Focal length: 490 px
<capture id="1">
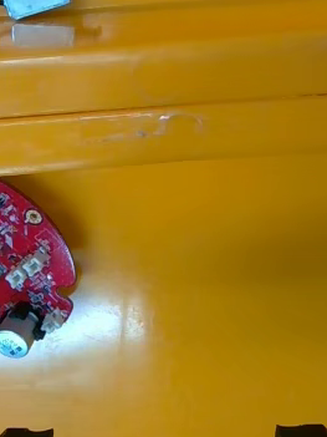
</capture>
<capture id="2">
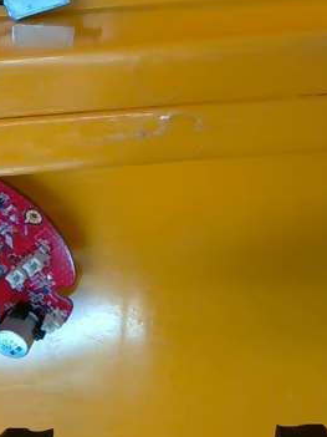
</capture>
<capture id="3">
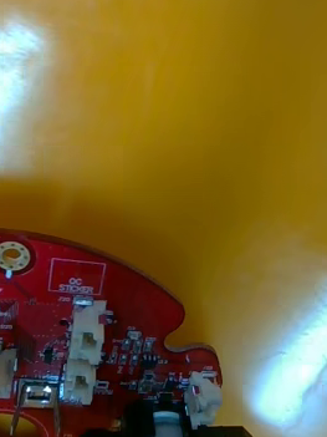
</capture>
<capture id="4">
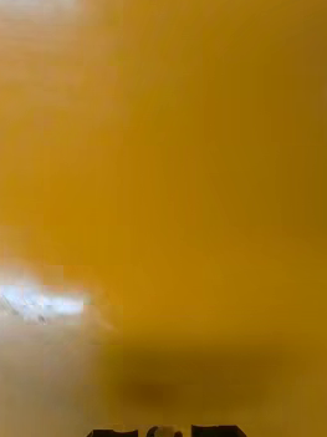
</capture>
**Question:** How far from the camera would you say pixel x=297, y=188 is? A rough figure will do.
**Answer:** 88 mm

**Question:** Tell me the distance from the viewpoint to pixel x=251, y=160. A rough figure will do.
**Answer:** 86 mm

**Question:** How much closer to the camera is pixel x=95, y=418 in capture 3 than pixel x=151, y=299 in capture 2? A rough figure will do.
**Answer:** 113 mm

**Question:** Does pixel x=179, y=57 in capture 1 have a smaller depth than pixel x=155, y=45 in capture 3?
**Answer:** No

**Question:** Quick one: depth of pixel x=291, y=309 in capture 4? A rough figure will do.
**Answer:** 99 mm

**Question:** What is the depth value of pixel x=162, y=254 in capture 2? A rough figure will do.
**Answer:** 215 mm

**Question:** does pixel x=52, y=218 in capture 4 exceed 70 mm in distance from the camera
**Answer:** Yes

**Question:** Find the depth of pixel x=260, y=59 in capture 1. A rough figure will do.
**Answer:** 114 mm

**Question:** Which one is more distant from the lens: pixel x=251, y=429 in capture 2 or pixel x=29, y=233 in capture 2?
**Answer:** Pixel x=251, y=429 in capture 2

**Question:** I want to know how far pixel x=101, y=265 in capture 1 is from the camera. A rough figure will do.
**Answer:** 219 mm

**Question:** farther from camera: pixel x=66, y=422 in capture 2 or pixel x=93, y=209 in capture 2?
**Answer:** Pixel x=66, y=422 in capture 2

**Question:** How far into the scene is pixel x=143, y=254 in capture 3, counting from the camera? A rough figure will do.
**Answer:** 104 mm

